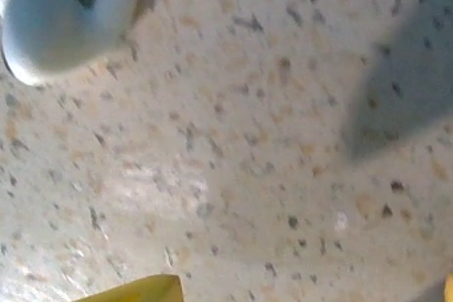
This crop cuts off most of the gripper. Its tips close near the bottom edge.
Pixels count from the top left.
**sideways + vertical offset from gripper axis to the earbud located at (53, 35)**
Left 1.7in, up 1.8in.

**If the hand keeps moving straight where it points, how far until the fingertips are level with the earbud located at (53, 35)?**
Approx. 0.5in.

